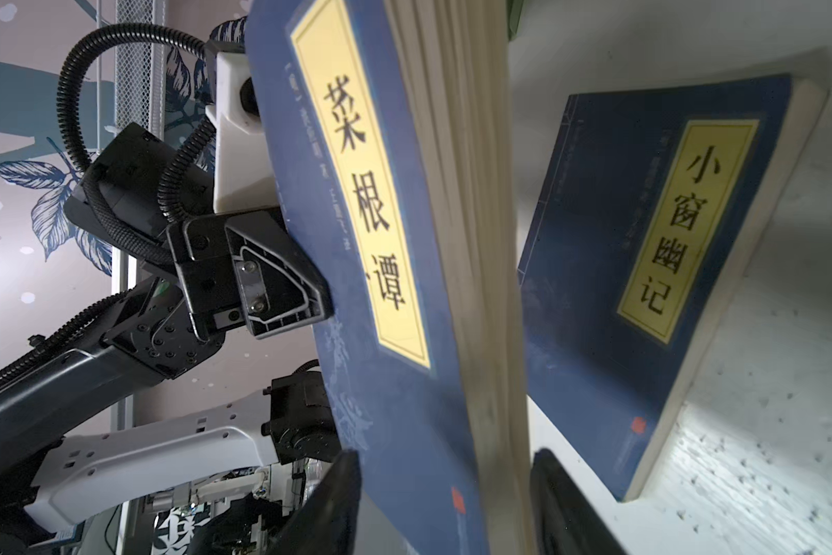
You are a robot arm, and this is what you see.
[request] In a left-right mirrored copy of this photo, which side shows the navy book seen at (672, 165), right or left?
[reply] left
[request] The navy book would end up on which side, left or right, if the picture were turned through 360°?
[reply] right
